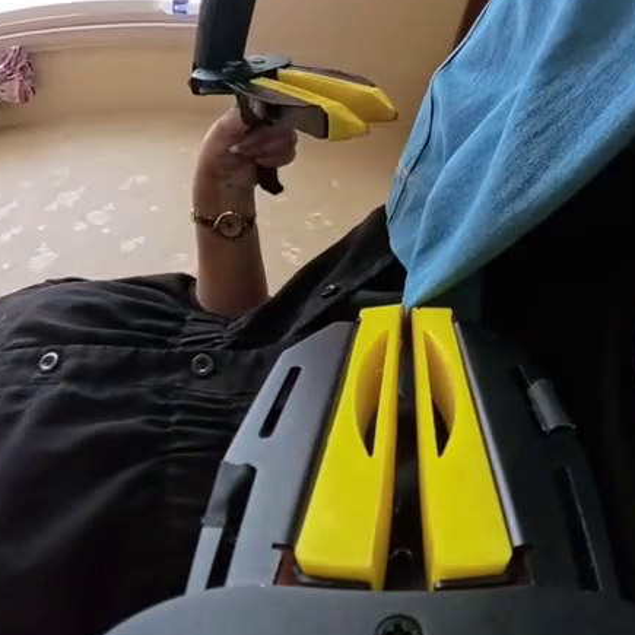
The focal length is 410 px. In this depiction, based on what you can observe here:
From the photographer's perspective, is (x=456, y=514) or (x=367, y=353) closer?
(x=456, y=514)

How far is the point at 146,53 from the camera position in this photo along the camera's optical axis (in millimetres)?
1241

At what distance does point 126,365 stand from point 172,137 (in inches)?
49.45

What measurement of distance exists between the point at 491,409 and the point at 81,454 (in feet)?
0.648

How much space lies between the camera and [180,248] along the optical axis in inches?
34.44

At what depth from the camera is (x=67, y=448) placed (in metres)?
0.185

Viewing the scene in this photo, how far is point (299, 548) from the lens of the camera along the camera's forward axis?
6.2 cm

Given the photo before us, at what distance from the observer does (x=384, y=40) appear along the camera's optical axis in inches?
52.07

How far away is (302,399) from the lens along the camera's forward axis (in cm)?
9.0

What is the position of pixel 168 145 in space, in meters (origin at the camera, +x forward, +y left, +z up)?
(1.226, 0.494, 0.544)

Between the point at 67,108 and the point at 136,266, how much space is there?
1.010 metres

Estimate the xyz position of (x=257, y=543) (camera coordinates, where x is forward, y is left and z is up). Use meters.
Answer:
(0.063, 0.011, -0.038)

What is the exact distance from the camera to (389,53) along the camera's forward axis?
1.362m

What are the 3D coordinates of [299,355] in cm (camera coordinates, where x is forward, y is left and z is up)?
(10.3, 0.5, -0.9)

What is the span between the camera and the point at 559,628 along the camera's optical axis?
0.124ft

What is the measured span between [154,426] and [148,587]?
0.083 meters

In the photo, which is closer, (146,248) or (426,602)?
(426,602)

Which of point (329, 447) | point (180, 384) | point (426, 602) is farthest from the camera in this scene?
point (180, 384)

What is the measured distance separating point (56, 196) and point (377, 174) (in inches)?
37.95

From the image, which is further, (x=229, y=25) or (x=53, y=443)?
(x=229, y=25)

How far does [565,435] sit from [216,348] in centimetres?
22.8

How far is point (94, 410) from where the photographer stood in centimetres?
20.9

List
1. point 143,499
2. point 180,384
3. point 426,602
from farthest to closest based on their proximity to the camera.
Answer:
point 180,384 → point 143,499 → point 426,602
